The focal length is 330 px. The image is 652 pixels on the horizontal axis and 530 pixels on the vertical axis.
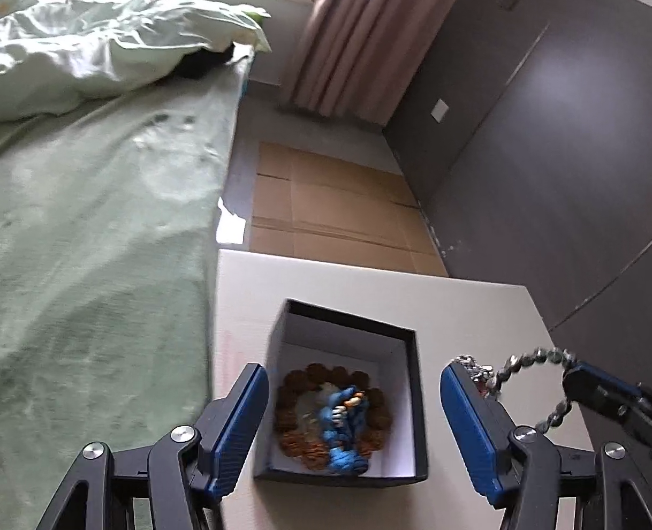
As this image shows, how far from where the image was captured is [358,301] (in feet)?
1.061

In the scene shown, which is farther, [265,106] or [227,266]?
[265,106]

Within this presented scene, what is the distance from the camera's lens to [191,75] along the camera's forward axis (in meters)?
0.540

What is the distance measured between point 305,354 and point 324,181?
106.7 cm

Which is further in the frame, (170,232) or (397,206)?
(397,206)

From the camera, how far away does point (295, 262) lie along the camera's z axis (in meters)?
0.326

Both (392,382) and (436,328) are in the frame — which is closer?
(392,382)

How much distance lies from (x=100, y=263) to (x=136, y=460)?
237 mm

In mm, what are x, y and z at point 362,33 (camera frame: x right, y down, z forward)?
(139, -1049, 1215)

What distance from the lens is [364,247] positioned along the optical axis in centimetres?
107.6

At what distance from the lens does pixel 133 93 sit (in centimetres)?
43.3

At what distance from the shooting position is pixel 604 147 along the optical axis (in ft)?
1.885

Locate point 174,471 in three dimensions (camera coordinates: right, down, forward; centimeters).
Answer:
(-3.7, 4.8, 6.1)

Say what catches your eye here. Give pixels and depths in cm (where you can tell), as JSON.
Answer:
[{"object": "dark wall", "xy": [618, 151], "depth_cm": 53.6}, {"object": "black jewelry box", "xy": [416, 386], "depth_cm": 21.8}, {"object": "blue braided bracelet", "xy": [341, 432]}, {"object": "green sheet", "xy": [55, 257]}, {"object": "brown bead bracelet", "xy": [290, 400]}]

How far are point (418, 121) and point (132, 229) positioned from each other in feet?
4.744

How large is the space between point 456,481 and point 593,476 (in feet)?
0.742

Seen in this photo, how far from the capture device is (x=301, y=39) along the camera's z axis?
1256 millimetres

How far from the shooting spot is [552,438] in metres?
0.280
